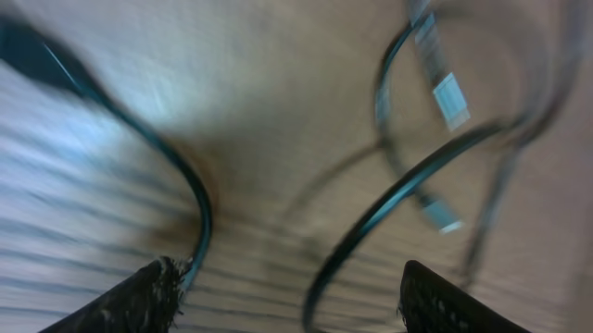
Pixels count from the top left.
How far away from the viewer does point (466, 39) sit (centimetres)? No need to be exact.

Roughly 20 centimetres.

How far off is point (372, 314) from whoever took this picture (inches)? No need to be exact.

Roughly 7 inches.

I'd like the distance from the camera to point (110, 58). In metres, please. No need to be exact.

Roughly 0.12 metres.

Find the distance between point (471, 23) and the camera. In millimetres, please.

Roughly 200 millimetres.

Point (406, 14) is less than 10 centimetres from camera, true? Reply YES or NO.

NO.

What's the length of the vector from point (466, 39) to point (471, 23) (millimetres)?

Roughly 12 millimetres.

